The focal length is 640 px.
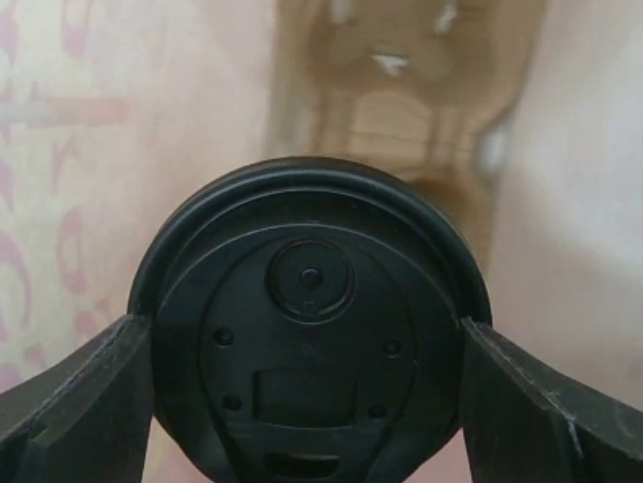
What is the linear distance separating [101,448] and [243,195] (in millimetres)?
62

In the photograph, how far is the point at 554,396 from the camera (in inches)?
3.75

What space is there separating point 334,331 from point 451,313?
1.02 inches

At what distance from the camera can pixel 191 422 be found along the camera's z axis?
14.8cm

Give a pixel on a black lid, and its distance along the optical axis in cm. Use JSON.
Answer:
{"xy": [310, 331], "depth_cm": 14.2}

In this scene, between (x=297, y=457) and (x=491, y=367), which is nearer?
(x=491, y=367)

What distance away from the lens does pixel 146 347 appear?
13.2cm

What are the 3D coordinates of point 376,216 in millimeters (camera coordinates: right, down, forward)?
(12, -5, 141)

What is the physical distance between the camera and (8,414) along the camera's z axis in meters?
0.087

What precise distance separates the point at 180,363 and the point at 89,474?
0.045 metres

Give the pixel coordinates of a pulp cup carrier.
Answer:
[410, 23]

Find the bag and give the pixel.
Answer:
(94, 72)

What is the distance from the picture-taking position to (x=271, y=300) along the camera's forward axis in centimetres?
14.0

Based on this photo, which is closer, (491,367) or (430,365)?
(491,367)

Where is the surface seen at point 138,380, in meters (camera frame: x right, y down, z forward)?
(-0.037, 0.028, 0.126)

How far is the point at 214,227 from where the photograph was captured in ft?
0.464

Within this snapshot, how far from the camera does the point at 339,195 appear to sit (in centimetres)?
14.2

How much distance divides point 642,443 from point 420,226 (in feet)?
0.248

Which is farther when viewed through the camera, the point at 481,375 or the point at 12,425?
the point at 481,375

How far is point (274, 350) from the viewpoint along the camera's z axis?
0.471 feet
